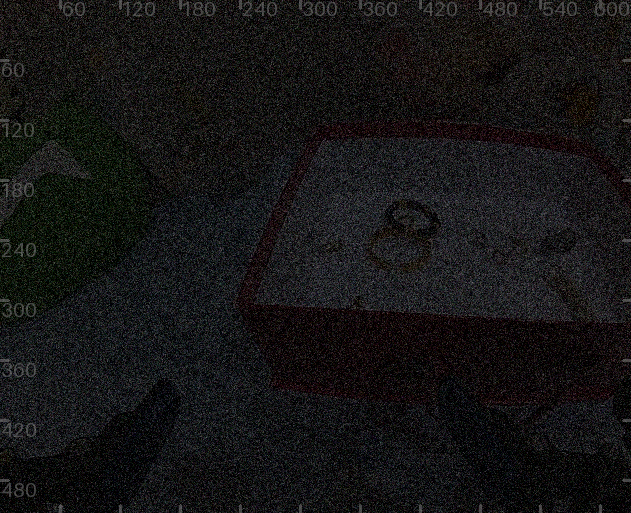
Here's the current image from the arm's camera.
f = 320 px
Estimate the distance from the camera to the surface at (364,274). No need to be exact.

Roughly 28cm.

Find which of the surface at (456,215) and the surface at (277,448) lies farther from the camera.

The surface at (456,215) is more distant.

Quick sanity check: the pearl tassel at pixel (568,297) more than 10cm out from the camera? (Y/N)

Y

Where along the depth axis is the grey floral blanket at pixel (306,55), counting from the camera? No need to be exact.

I'd estimate 30cm.

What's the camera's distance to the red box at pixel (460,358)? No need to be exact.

Roughly 15cm.

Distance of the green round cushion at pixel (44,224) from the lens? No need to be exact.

Around 29cm.

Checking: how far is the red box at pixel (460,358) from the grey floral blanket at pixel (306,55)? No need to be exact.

32cm or so.

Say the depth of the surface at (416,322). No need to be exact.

It's 14cm away.

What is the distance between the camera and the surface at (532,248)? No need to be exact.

Depth: 27cm.

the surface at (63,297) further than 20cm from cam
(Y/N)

Y

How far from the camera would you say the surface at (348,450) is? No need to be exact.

16cm, roughly.

